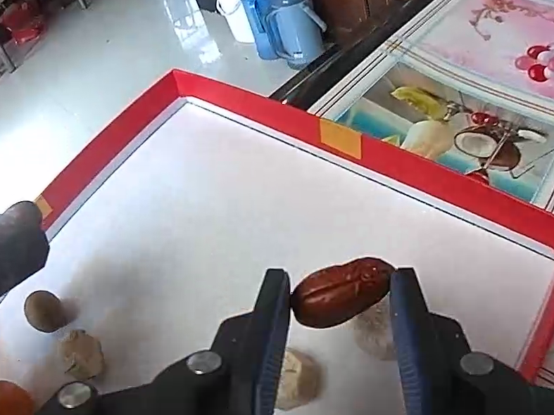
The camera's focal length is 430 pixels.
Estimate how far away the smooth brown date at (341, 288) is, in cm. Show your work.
True size: about 1.5 cm
Edges: (333, 266), (353, 316)
Size in the image = sqrt((353 - 333)^2 + (316 - 266)^2) = 54 px
Depth = focal length * true size / size in the image = 430 * 1.5 / 54 = 11.9 cm
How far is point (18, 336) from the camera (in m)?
0.184
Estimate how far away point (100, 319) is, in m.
0.187
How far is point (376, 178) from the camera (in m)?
0.217
